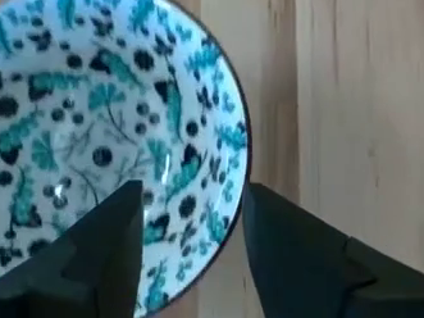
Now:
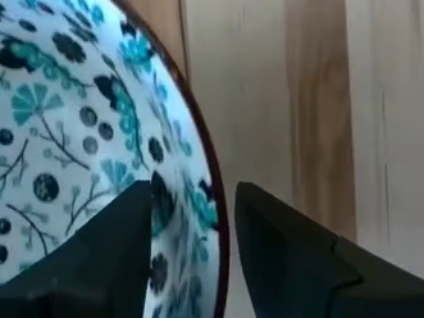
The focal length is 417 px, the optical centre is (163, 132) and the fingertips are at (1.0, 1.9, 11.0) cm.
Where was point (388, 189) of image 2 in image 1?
[319, 169]
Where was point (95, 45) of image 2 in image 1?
[167, 57]
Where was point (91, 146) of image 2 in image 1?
[141, 129]
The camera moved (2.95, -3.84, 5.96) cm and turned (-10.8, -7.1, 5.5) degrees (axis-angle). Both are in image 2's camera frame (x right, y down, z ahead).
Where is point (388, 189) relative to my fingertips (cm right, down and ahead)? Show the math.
Same point in image 1: (319, 169)
Lens distortion: small
Without the rotation = (319, 169) rotated by (10.8, 7.1, -5.5) degrees = (381, 71)
Disparity in y = 71 - 189 = -118 px
Pixels from centre = 71 - 132 = -61 px
Depth = (focal length × move down - pixels from centre × move ahead) / disparity = (417 × (-3.84) - (-61) × 5.96) / (-118) = (-1601.28 - (-363.56)) / (-118) = -1237.72 / (-118) = 10.5 cm
Right of the camera = (x - centre x) × depth / focal length = (388 - 163) × 10.5 / 417 = 5.7 cm
Down from the camera = (y - centre y) × depth / focal length = (189 - 132) × 10.5 / 417 = 1.4 cm
From the fingertips = (right, down, depth) - fingertips = (5.7, 1.4, 10.5) - (1.0, 1.9, 11.0) = (4.7, -0.5, -0.5) cm
If I closed now, would that point be between the fingertips? maybe
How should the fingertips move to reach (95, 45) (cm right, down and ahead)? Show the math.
Same point in image 1: (167, 57)
Lens distortion: small
Without the rotation = (167, 57) rotated by (10.8, 7.1, -5.5) degrees = (209, -32)
Disparity in x = 209 - 95 = 114 px
Pixels from centre = 209 - 163 = 46 px
Depth = (focal length × move right - pixels from centre × move ahead) / disparity = (417 × 2.95 - 46 × 5.96) / 114 = (1230.15 - 274.16) / 114 = 955.99 / 114 = 8.4 cm
Right of the camera = (x - centre x) × depth / focal length = (95 - 163) × 8.4 / 417 = -1.4 cm
Down from the camera = (y - centre y) × depth / focal length = (45 - 132) × 8.4 / 417 = -1.8 cm
From the fingertips = (right, down, depth) - fingertips = (-1.4, -1.8, 8.4) - (1.0, 1.9, 11.0) = (-2.4, -3.7, -2.6) cm
If I closed now, would that point be between the fingertips? no
